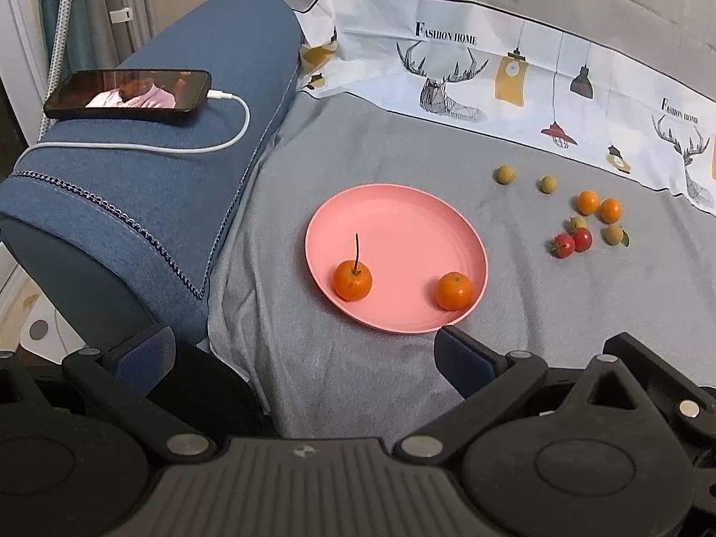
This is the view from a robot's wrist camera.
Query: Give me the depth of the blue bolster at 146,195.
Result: It's roughly 0.292 meters from the lens.
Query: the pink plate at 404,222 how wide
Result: My estimate is 0.201 meters.
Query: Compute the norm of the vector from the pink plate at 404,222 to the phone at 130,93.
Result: Looks like 0.331 meters.
